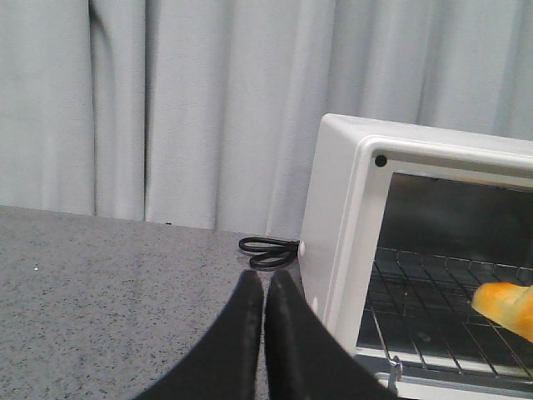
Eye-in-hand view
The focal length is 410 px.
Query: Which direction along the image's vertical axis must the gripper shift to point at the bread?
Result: Down.
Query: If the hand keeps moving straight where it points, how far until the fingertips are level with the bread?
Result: Roughly 15.4 cm.
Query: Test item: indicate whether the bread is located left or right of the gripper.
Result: Right.
